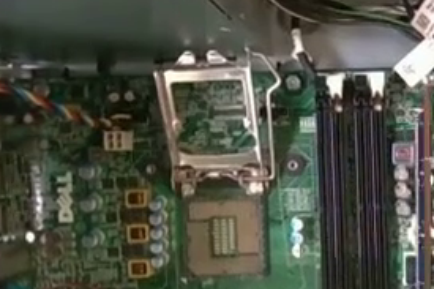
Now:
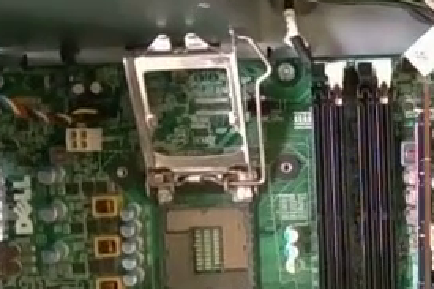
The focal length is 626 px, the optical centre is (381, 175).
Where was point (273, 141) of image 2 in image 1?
[282, 142]
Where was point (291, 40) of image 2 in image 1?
[297, 55]
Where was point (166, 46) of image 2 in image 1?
[190, 61]
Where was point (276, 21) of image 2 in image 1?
[285, 38]
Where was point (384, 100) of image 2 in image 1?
[377, 107]
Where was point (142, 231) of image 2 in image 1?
[168, 220]
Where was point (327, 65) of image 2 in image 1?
[328, 77]
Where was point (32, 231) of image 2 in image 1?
[72, 220]
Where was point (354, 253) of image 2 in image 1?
[351, 240]
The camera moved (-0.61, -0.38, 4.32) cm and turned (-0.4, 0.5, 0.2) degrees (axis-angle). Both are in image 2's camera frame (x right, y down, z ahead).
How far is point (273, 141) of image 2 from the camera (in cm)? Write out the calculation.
Same point in image 1: (282, 142)
Lens distortion: small
Without the rotation = (282, 142) rotated by (0.4, -0.5, -0.2) degrees = (276, 138)
Disparity in x = 276 - 273 = 3 px, too small to triangulate
Depth by eye ~ 28.4 cm
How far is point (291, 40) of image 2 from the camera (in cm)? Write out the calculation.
Same point in image 1: (297, 55)
Lens distortion: small
Without the rotation = (297, 55) rotated by (0.4, -0.5, -0.2) degrees = (291, 51)
Disparity in y = 51 - 40 = 11 px
Pixels from centre = 51 - 175 = -124 px
Depth = (focal length * move down - pixels from centre * move ahead) / disparity = (626 * (-0.38) - (-124) * 4.32) / 11 = (-237.88 - (-535.68)) / 11 = 297.8 / 11 = 27.1 cm
